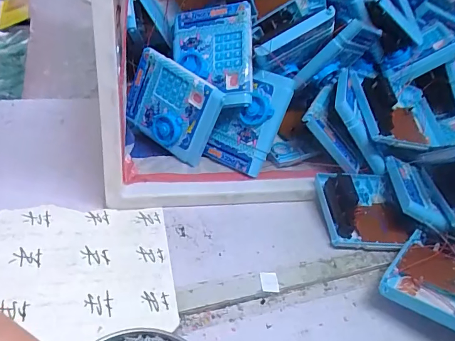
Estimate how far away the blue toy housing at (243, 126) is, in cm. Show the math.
Edges: (271, 72), (229, 167)
Actual size ≈ 16.7 cm
Apparent size = √((271 − 229)² + (167 − 72)²) = 104 px
Focal length ≈ 390 px
Distance = focal length × actual size ÷ apparent size = 390 × 16.7 ÷ 104 = 62.6 cm
